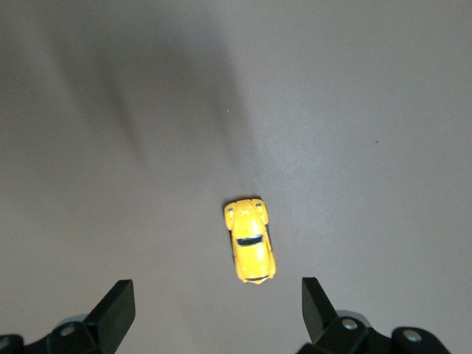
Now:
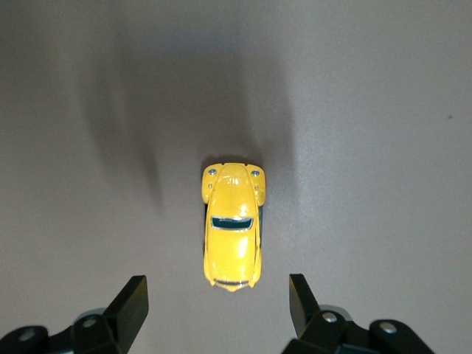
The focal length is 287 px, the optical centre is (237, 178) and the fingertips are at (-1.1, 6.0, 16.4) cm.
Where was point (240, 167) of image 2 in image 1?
[247, 203]
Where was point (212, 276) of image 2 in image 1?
[244, 276]
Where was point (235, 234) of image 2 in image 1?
[253, 247]
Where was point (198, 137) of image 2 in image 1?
[213, 186]
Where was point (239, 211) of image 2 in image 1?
[253, 231]
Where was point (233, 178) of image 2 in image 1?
[244, 211]
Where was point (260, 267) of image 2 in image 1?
[275, 264]
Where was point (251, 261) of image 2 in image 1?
[268, 261]
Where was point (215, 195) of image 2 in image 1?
[236, 224]
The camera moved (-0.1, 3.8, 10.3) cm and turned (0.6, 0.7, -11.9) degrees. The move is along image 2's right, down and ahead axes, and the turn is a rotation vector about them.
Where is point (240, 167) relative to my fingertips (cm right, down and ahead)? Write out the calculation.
In image 1: (247, 203)
Lens distortion: small
Without the rotation = (247, 203) rotated by (-0.6, -0.7, 11.9) degrees = (238, 207)
Shift in y = 207 − 167 = 40 px
Pixels from centre = 207 − 178 = 29 px
Depth = (focal length × move down − pixels from centre × move ahead) ÷ shift = (287 × 3.8 − 29 × 10.3) ÷ 40 = (1090.6 − 298.7) ÷ 40 = 791.9 ÷ 40 = 19.8 cm
Right of the camera = (x − centre x) × depth ÷ focal length = (240 − 237) × 19.8 ÷ 287 = 0.2 cm
Down from the camera = (y − centre y) × depth ÷ focal length = (167 − 178) × 19.8 ÷ 287 = -0.8 cm
Offset = (right, down, depth) − fingertips = (0.2, -0.8, 19.8) − (-1.1, 6.0, 16.4) = (1.3, -6.8, 3.4) cm
Between the fingers? no
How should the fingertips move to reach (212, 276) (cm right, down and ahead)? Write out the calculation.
In image 1: (244, 276)
Lens distortion: small
Without the rotation = (244, 276) rotated by (-0.6, -0.7, 11.9) degrees = (220, 278)
Shift in x = 220 − 212 = 8 px, too small to triangulate
Estimated depth ≈ 20.8 cm
Right of the camera = (x − centre x) × depth ÷ focal length = (212 − 237) × 20.8 ÷ 287 = -1.8 cm
Down from the camera = (y − centre y) × depth ÷ focal length = (276 − 178) × 20.8 ÷ 287 = 7.1 cm
Offset = (right, down, depth) − fingertips = (-1.8, 7.1, 20.8) − (-1.1, 6.0, 16.4) = (-0.7, 1.1, 4.4) cm
Between the fingers? no
